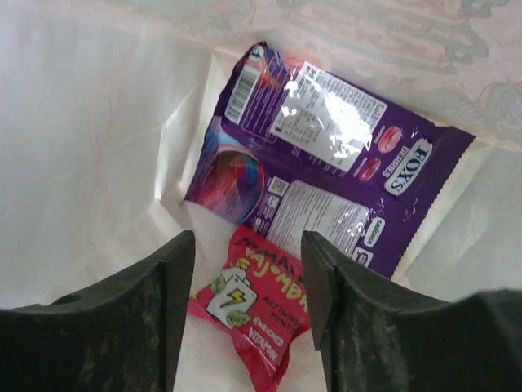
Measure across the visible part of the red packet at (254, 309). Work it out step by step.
True size ≈ 8.1 cm
Endpoints: (233, 344), (291, 254)
Size in pixels = √((291 - 233)² + (344 - 254)²) = 107 px
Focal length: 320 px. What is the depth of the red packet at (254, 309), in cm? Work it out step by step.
Depth = focal length × true size / size in pixels = 320 × 8.1 / 107 = 24.2 cm
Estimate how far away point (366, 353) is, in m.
0.065
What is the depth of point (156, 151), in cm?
27.7
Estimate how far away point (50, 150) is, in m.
0.275
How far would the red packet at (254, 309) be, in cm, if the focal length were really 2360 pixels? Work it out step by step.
Depth = focal length × true size / size in pixels = 2360 × 8.1 / 107 = 178.7 cm
